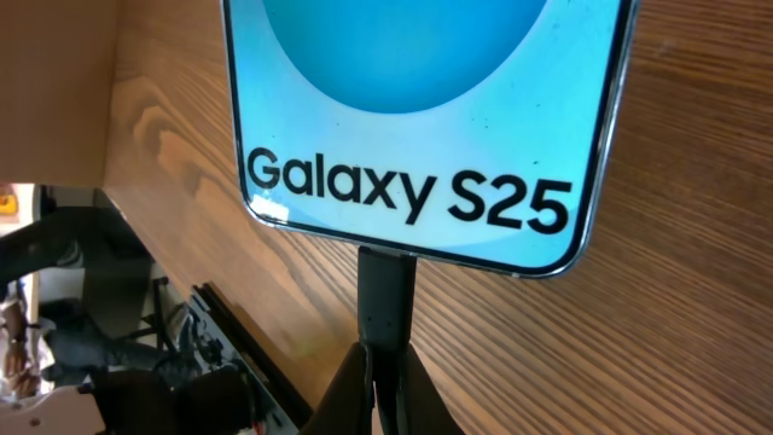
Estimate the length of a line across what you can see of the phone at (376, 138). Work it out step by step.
Physical size ≈ 6.8 cm
Edges: (234, 138), (610, 138)
Size in pixels = 610 - 234 = 376 px
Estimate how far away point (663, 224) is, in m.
0.19
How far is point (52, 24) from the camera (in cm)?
57.3
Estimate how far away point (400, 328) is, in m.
0.09
